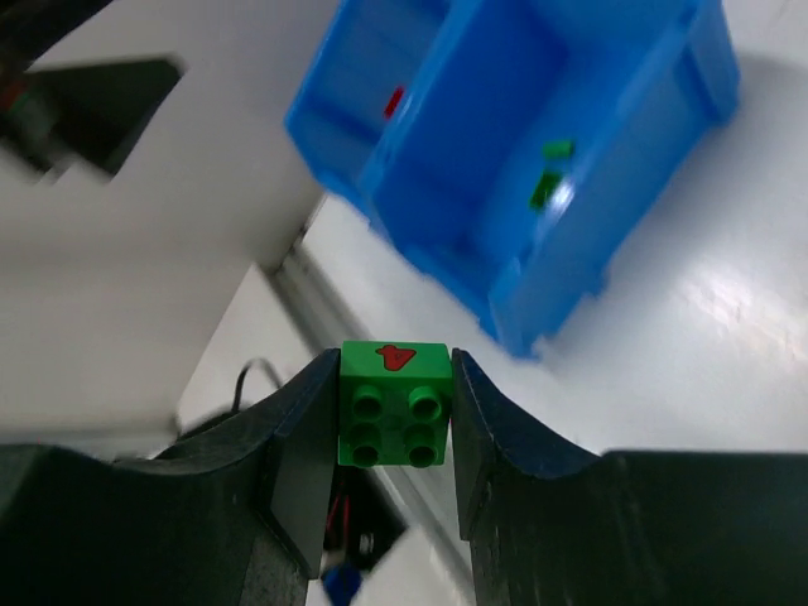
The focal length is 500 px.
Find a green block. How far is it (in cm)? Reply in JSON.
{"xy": [394, 384], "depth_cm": 13.2}
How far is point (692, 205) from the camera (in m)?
0.320
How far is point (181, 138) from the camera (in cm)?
51.7
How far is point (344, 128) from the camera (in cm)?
48.6
